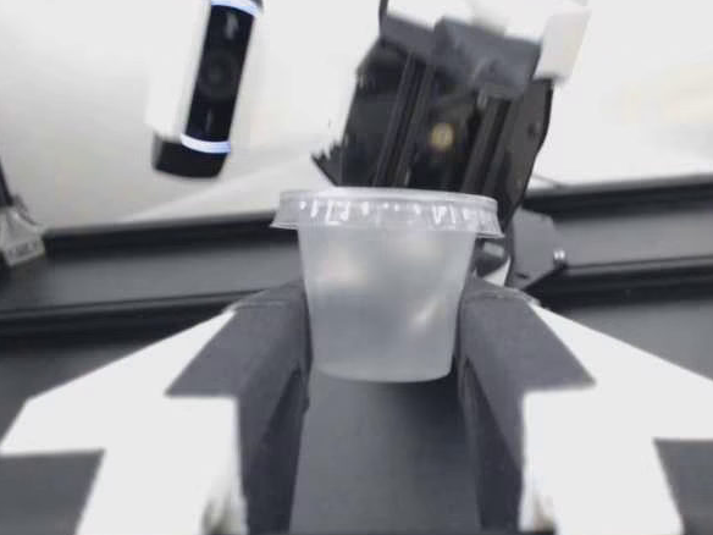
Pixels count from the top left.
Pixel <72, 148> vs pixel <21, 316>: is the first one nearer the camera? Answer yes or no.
no
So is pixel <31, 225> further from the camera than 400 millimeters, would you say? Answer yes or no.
yes
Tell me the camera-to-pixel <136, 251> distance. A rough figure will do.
about 771 millimeters
